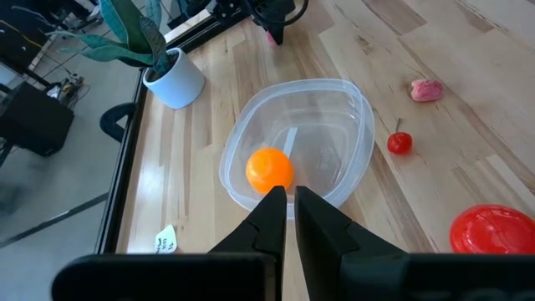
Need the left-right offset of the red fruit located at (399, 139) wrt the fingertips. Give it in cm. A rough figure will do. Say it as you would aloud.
right by twelve centimetres
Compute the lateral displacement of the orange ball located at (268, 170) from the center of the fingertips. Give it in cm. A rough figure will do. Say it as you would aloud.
left by one centimetre
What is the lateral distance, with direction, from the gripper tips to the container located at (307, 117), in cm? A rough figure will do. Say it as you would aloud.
right by four centimetres
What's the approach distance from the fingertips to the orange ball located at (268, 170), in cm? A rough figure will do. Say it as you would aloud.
seventeen centimetres
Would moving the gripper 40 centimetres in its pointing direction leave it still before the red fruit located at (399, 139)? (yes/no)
no
